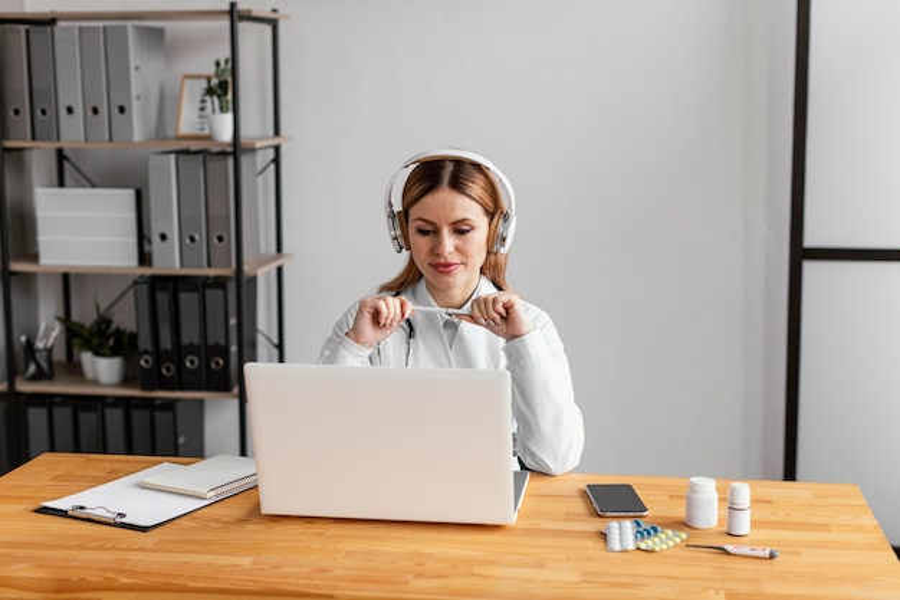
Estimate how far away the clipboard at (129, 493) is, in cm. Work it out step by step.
Endpoints: (36, 510), (255, 475)
Physical size ≈ 38.1 cm
Apparent size = sqrt((255 - 36)^2 + (510 - 475)^2) = 222 px
Focal length ≈ 1170 px
Depth = focal length * physical size / apparent size = 1170 * 38.1 / 222 = 200.8 cm
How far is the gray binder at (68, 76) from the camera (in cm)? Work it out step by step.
Endpoints: (65, 25), (72, 141)
Physical size ≈ 34.9 cm
Apparent size = sqrt((72 - 65)^2 + (141 - 25)^2) = 116 px
Depth = focal length * physical size / apparent size = 1170 * 34.9 / 116 = 352.0 cm
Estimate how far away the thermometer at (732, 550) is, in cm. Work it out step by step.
Endpoints: (687, 546), (778, 554)
Physical size ≈ 13.9 cm
Apparent size = sqrt((778 - 687)^2 + (554 - 546)^2) = 91 px
Depth = focal length * physical size / apparent size = 1170 * 13.9 / 91 = 178.7 cm
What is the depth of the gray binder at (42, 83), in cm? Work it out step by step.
Endpoints: (39, 25), (46, 140)
Physical size ≈ 34.7 cm
Apparent size = sqrt((46 - 39)^2 + (140 - 25)^2) = 115 px
Depth = focal length * physical size / apparent size = 1170 * 34.7 / 115 = 353.0 cm
